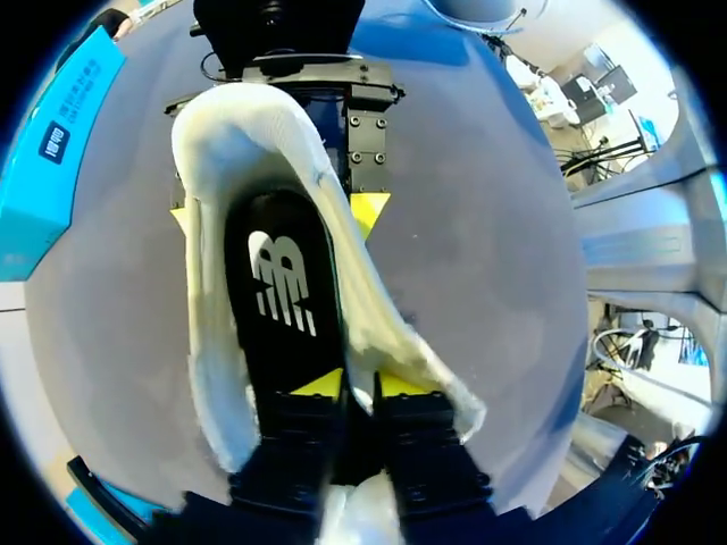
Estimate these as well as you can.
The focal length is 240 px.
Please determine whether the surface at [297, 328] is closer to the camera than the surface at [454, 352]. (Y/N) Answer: Y
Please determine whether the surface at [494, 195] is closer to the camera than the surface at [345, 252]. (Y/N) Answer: N
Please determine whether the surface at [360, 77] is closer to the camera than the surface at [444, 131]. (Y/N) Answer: Y
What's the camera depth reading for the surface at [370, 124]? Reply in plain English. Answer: The surface at [370, 124] appears at a camera distance of 10.5 centimeters.
